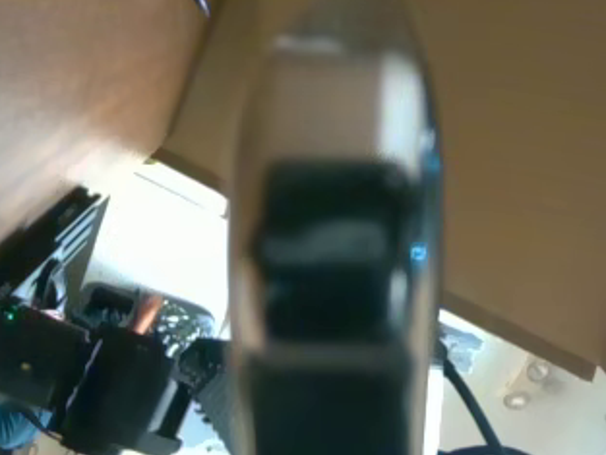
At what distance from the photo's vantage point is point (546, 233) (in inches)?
35.00

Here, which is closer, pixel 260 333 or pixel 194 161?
pixel 260 333

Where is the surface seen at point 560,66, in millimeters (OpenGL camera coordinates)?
(337, 210, -794)

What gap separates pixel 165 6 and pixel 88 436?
393 millimetres

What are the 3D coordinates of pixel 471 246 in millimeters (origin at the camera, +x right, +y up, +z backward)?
(251, -29, -916)

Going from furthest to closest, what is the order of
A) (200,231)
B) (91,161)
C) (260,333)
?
(200,231)
(91,161)
(260,333)

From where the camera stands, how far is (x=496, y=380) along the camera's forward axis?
3.038m

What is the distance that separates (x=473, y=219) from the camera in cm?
89.8

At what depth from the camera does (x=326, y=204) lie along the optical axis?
0.168 ft

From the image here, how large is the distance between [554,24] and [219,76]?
1.474ft

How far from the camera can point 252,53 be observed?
86.0 centimetres

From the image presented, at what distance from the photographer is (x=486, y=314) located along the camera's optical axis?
3.130 ft

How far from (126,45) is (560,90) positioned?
54.9cm

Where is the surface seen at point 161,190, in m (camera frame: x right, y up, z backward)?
(-0.528, 0.139, -2.454)

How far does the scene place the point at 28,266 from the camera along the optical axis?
1.663 feet

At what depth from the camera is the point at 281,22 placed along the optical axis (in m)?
0.837

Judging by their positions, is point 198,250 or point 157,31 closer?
point 157,31

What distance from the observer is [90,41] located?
1.570 feet

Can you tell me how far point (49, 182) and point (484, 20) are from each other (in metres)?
0.557

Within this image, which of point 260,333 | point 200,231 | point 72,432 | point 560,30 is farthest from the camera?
point 200,231

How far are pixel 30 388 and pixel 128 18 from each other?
299 mm

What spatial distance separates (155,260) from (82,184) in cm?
197.4

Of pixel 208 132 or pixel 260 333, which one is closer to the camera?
pixel 260 333
